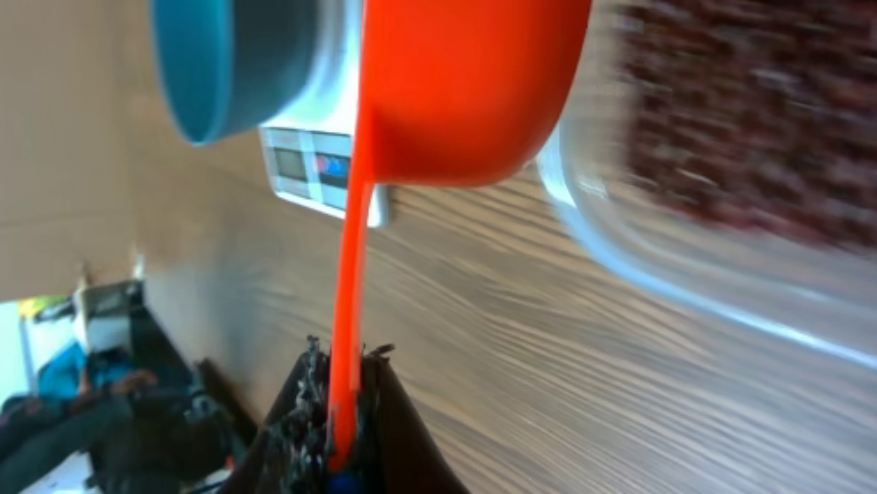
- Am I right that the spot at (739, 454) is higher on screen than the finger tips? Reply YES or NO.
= NO
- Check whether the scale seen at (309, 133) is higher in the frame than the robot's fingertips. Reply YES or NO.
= YES
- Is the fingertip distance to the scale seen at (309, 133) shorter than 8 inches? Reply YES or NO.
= NO
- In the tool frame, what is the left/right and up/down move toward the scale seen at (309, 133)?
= 1.4 inches left, 2.9 inches down
